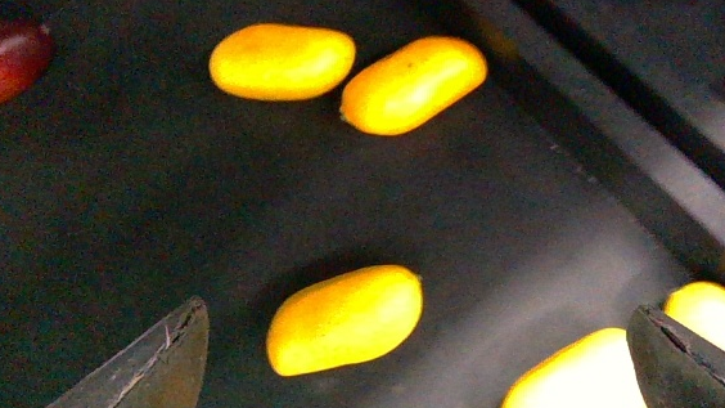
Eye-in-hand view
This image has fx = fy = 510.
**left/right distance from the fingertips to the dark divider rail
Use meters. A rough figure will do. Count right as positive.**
0.13

